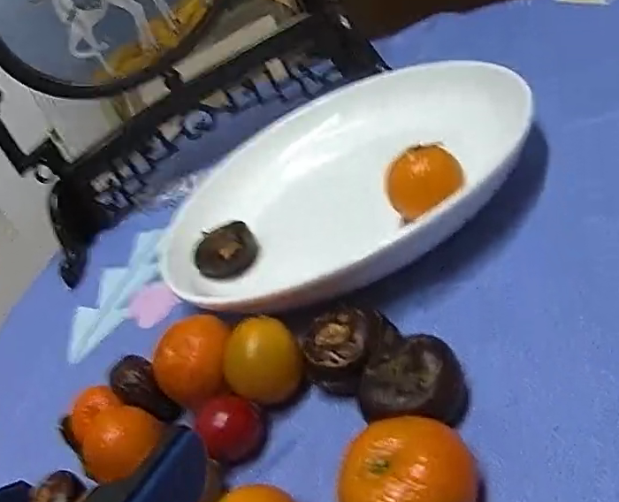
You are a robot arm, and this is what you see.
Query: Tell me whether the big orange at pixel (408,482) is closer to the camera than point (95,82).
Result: Yep.
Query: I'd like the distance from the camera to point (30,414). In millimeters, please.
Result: 373 millimeters.
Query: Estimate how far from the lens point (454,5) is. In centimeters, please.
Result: Maybe 107.4 centimeters.
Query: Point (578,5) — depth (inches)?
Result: It's roughly 17.5 inches from the lens.
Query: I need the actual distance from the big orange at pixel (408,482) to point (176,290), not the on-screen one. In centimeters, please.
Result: I'd say 19.2 centimeters.
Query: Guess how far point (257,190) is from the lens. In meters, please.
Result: Maybe 0.423 meters.
